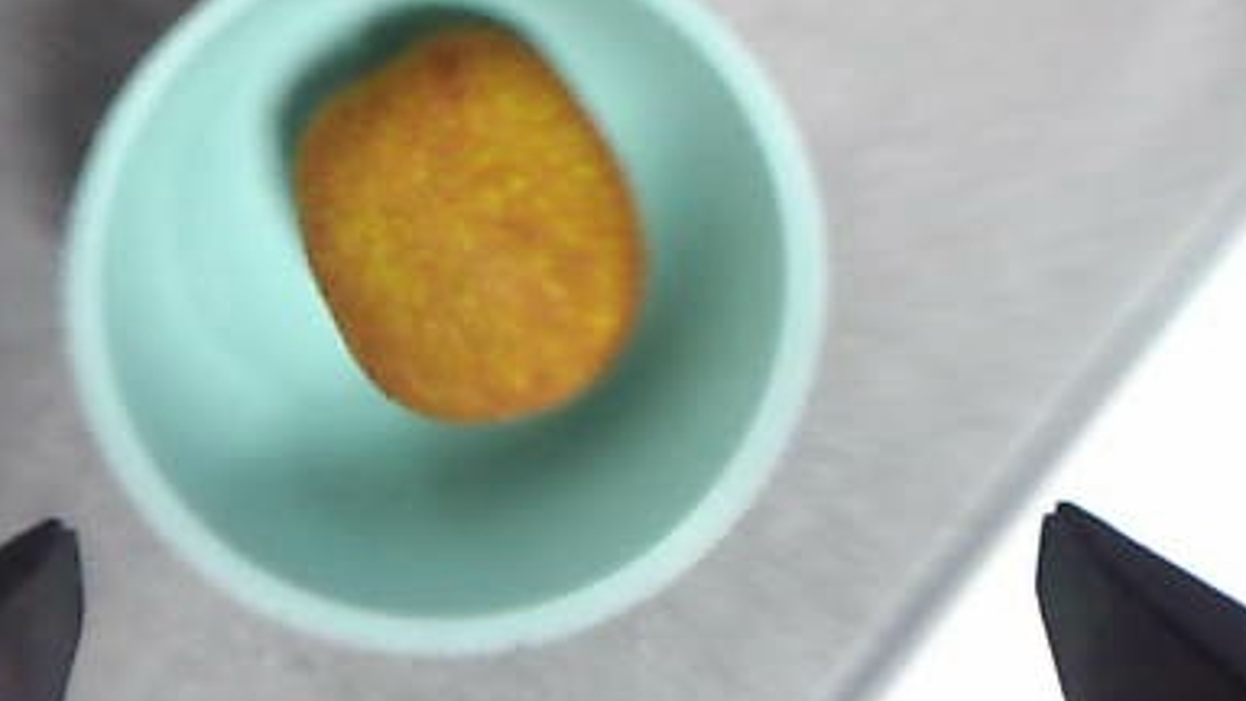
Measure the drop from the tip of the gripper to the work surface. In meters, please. 0.168 m.
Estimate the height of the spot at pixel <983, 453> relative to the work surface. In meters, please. 0.000 m.
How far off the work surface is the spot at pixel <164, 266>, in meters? 0.024 m.
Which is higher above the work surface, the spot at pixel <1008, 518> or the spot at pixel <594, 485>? The spot at pixel <594, 485>.
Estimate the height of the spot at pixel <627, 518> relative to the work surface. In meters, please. 0.041 m.
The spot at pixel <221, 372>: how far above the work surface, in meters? 0.018 m.
